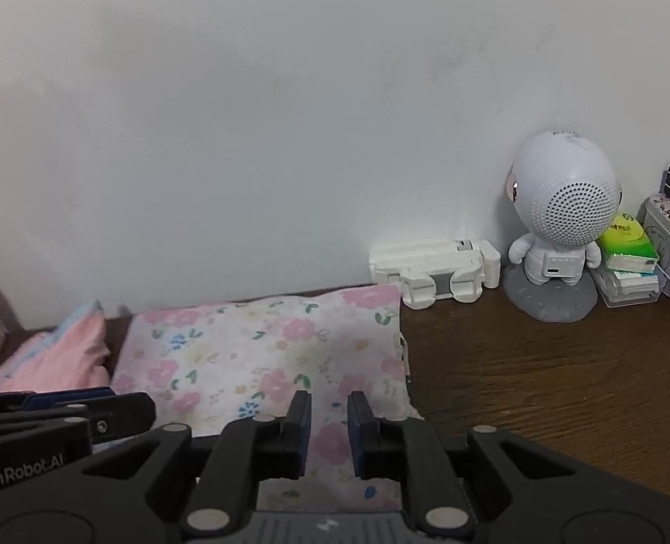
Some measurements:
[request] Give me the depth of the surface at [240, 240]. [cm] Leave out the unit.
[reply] 35.3
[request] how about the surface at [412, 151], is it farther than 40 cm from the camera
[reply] No
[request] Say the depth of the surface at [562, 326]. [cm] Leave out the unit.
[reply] 27.9
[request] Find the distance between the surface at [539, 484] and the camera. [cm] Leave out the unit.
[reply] 5.8
